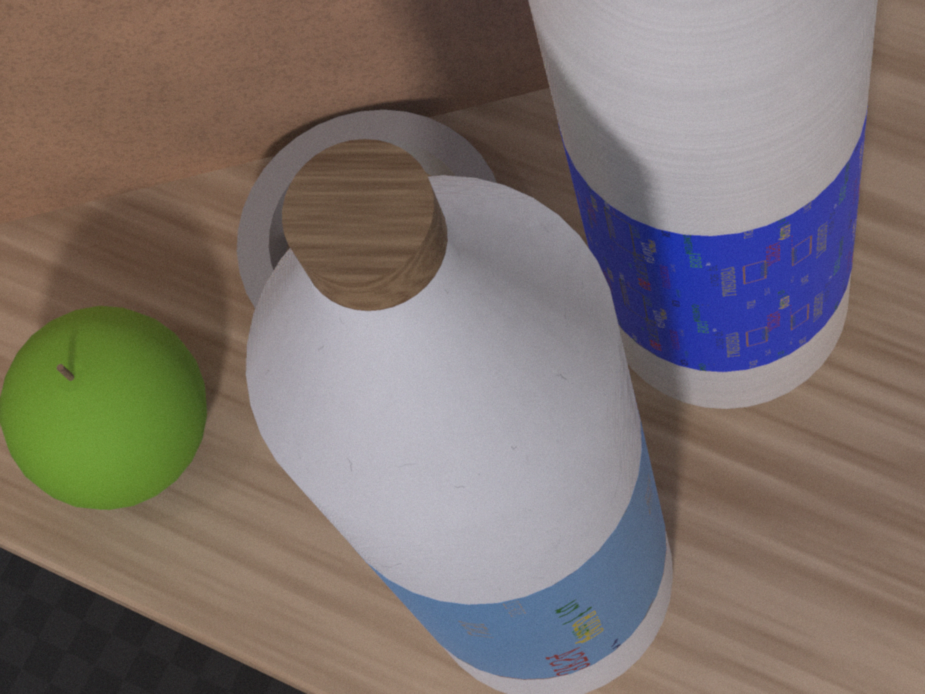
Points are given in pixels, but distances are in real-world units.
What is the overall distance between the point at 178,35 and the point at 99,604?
87.9cm

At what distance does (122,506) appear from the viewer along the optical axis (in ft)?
2.121

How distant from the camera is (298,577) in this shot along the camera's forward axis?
0.657 metres

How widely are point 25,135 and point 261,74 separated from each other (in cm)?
9.0

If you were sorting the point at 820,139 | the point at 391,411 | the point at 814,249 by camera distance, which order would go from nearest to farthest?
the point at 391,411 < the point at 820,139 < the point at 814,249

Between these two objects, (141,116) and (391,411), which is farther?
(141,116)

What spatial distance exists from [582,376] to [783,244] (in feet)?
0.454

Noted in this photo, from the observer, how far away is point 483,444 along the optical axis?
1.302ft

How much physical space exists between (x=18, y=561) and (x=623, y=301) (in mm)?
968

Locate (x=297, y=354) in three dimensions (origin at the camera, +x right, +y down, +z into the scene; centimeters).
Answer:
(-3.6, 0.2, 39.5)

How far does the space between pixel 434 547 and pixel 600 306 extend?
0.068 metres

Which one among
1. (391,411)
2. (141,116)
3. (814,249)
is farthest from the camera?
(141,116)

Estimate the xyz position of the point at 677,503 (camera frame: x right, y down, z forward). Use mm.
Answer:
(75, 55, 644)

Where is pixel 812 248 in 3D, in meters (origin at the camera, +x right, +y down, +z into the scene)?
(0.103, -0.029, 0.540)

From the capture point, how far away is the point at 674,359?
0.615m

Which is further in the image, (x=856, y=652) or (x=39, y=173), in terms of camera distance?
(x=39, y=173)

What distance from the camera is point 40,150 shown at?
68.0 centimetres

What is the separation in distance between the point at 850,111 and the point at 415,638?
25.8 cm

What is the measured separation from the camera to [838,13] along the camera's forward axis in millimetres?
433

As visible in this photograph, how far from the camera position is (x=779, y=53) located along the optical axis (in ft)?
1.410

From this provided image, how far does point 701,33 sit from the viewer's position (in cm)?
42.4

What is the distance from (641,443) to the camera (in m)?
0.492

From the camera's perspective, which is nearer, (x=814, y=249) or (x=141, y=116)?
(x=814, y=249)
